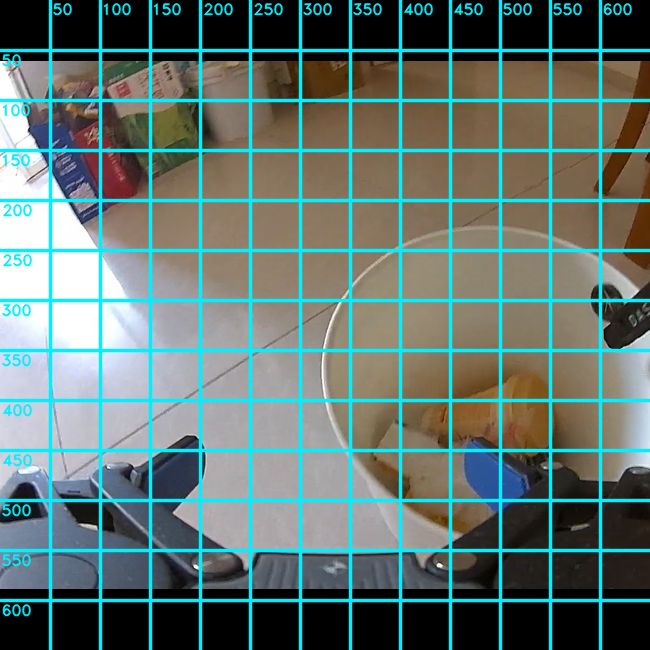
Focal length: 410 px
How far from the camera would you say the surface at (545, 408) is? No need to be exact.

34cm

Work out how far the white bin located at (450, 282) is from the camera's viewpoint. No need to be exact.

32cm

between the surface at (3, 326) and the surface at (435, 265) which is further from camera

the surface at (3, 326)

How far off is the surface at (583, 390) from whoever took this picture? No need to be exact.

31cm

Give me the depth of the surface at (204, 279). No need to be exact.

74cm

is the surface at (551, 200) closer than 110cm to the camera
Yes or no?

yes

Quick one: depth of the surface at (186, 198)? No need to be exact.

99cm

